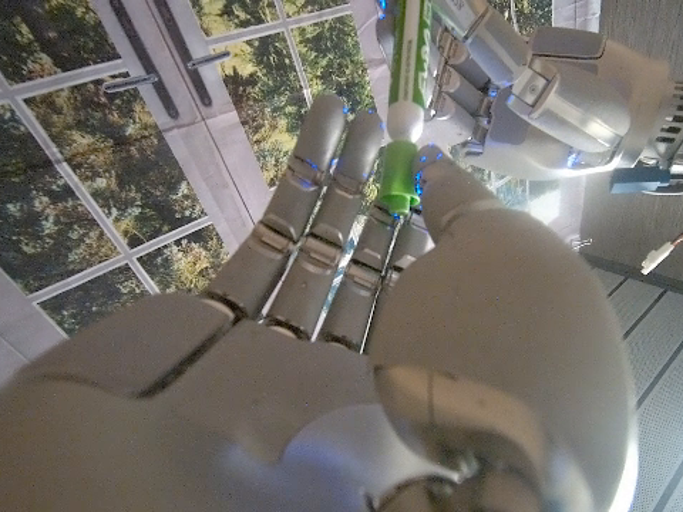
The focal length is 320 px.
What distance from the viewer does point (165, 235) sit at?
19.71 inches

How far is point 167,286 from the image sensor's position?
52.2 centimetres

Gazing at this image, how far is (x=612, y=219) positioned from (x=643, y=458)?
120.0 centimetres

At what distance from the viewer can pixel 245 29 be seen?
0.469 metres

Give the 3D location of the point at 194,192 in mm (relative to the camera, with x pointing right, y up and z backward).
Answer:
(-210, 84, -500)

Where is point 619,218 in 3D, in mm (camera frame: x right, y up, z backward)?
(1583, 200, -1627)

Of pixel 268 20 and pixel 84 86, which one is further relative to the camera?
pixel 268 20

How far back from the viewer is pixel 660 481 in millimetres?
933

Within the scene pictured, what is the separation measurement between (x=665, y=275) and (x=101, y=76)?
2371 mm

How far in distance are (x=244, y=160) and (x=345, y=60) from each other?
0.223m

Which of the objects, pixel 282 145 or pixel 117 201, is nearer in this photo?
pixel 117 201

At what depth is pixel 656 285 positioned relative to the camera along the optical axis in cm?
153.1

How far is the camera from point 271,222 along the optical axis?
0.111 m

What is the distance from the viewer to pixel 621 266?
169.0 cm

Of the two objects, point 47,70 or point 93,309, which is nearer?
point 47,70

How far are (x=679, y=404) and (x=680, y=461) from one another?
0.231m

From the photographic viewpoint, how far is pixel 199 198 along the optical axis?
504 mm
